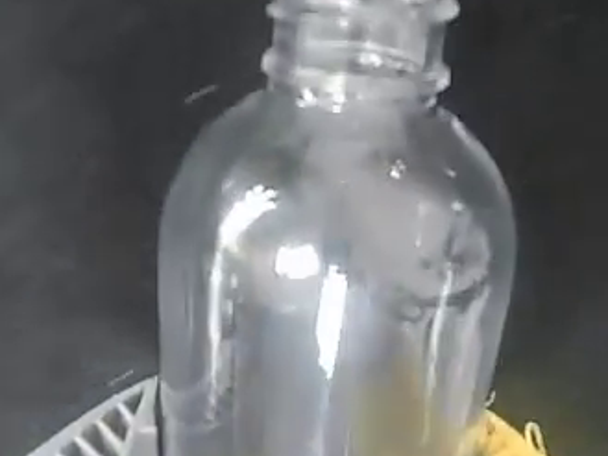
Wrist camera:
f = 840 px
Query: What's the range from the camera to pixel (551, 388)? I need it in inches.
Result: approximately 5.4 in
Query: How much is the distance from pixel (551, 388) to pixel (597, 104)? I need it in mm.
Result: approximately 46 mm
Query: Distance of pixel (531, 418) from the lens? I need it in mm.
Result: approximately 138 mm
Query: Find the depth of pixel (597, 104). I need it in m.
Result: approximately 0.121 m
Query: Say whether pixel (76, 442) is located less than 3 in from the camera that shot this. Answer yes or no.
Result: no
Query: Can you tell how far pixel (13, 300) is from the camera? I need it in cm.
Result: approximately 12.7 cm
